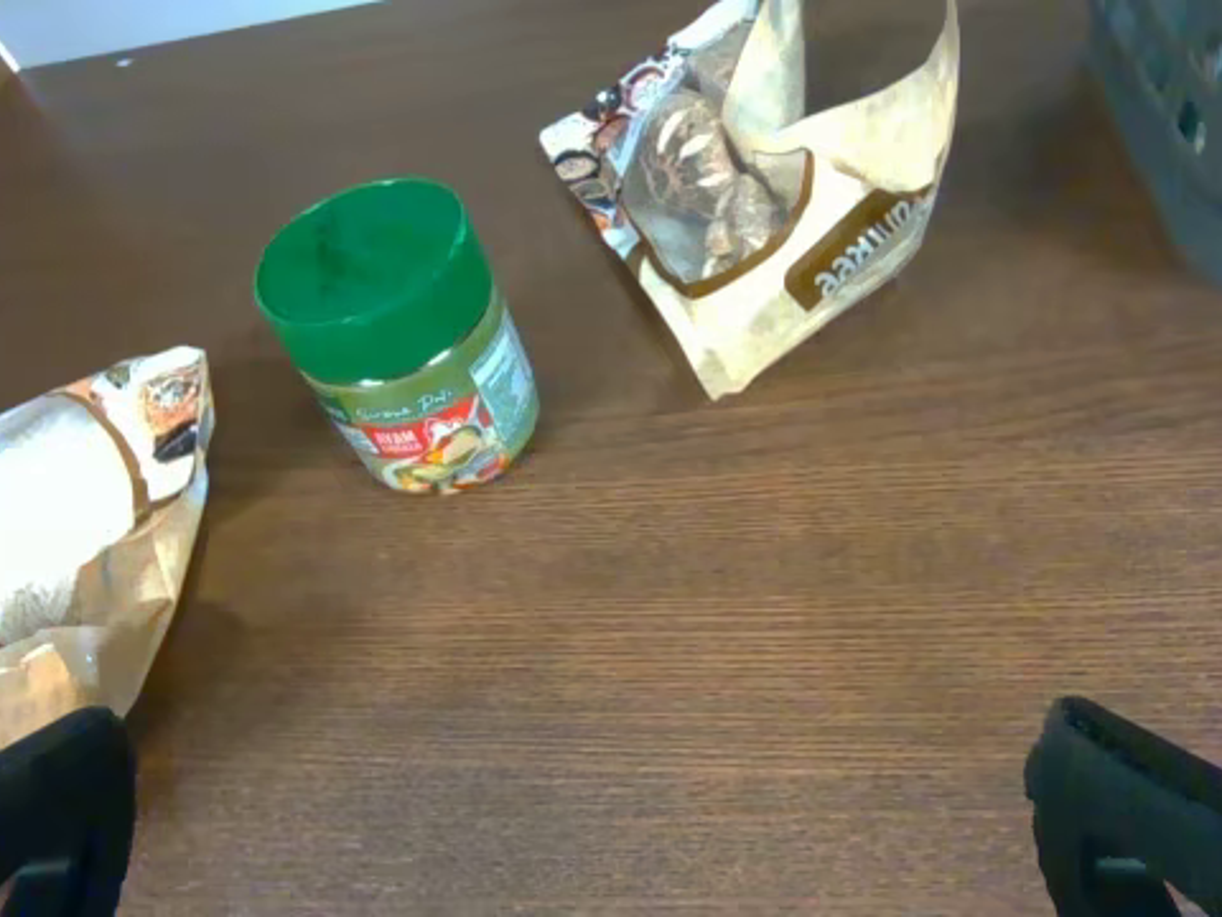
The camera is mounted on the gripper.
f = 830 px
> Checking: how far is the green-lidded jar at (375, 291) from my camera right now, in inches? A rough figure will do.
Seen from the camera, the green-lidded jar at (375, 291) lies at a depth of 9 in.
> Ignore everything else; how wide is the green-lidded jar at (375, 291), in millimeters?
The real-world width of the green-lidded jar at (375, 291) is close to 60 mm.
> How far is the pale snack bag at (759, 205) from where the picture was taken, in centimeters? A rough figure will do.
From the lens, the pale snack bag at (759, 205) is about 29 cm away.
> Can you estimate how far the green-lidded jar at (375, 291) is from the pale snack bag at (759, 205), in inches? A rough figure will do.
The actual distance between the pale snack bag at (759, 205) and the green-lidded jar at (375, 291) is close to 6 in.
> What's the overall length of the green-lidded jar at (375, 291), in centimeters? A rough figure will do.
The longest side of the green-lidded jar at (375, 291) is approximately 10 cm.
